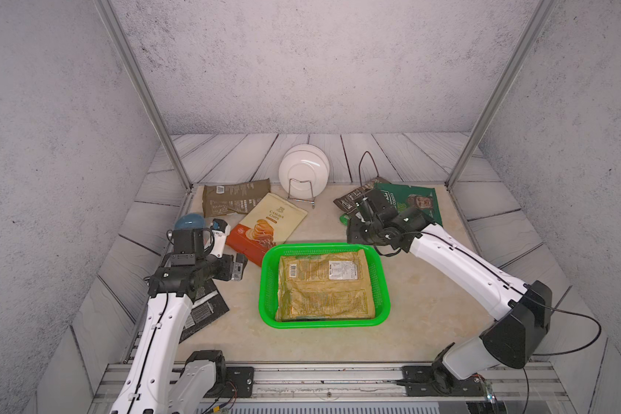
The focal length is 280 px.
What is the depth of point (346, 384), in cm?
75.2
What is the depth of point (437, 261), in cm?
50.9
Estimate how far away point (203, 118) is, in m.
1.030
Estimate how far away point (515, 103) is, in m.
0.892
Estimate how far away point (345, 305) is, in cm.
84.9
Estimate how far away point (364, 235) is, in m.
0.683
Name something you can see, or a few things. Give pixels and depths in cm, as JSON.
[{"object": "tan kraft chips bag", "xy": [331, 285], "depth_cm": 88.6}, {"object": "olive brown Lerna bag", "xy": [236, 198], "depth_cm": 117.1}, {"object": "cassava chips bag", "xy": [272, 220], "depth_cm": 107.9}, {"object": "blue bowl", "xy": [187, 221], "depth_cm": 106.5}, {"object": "white plate", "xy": [304, 172], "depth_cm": 108.7}, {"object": "green plastic basket", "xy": [268, 275], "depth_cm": 86.1}]
